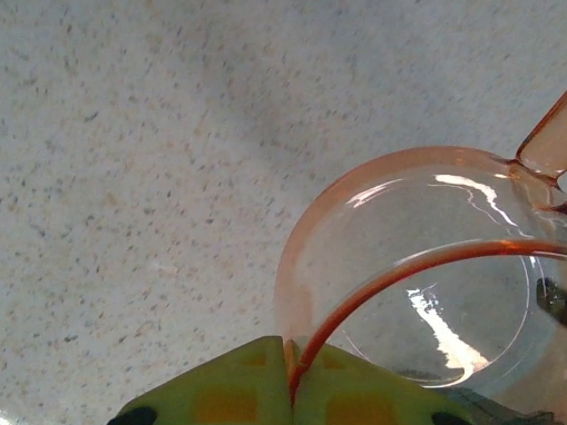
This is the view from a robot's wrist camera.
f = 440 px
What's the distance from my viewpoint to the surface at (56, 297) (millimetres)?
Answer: Approx. 229 millimetres.
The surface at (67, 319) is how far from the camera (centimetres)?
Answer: Approx. 23.2 centimetres.
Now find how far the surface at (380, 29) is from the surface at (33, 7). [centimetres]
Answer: Approx. 21.4 centimetres.
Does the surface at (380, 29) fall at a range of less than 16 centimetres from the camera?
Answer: No.
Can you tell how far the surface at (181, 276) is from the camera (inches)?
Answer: Approx. 10.0 inches.
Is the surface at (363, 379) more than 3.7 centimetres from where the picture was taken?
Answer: Yes.
